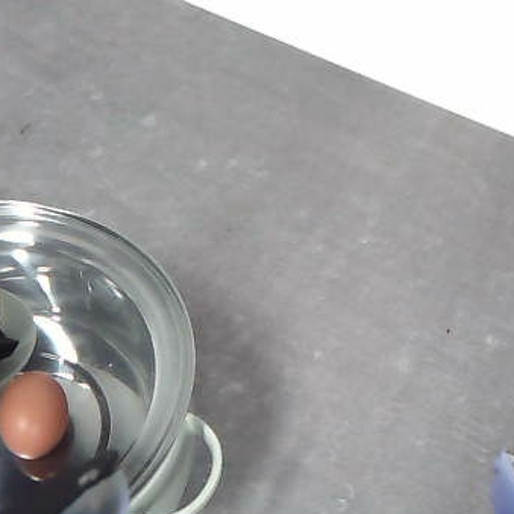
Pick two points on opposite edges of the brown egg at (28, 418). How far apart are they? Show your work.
Real span ≈ 4.7 cm
Edges: (5, 442), (60, 387)
Apparent span = √((60 - 5)² + (442 - 387)²) = 78 px
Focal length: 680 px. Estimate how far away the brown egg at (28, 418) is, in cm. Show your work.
Distance from the camera = focal length × real span / apparent span = 680 × 4.7 / 78 = 41.0 cm
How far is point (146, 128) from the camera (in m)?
0.698
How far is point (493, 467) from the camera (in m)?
0.542
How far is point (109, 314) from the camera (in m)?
0.465
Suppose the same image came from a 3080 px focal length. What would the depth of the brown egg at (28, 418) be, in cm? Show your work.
Distance from the camera = focal length × real span / apparent span = 3080 × 4.7 / 78 = 185.6 cm
